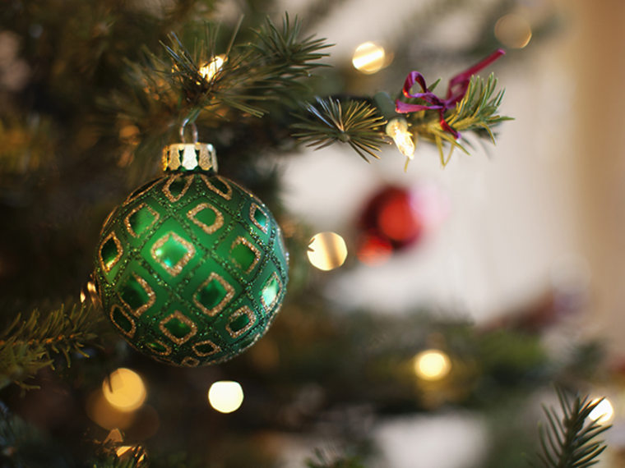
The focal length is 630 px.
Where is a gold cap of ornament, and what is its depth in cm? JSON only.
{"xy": [189, 154], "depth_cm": 23.5}
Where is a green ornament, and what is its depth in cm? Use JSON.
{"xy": [192, 263], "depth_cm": 21.6}
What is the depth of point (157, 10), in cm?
29.8
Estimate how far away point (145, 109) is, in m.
0.27
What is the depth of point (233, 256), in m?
0.22
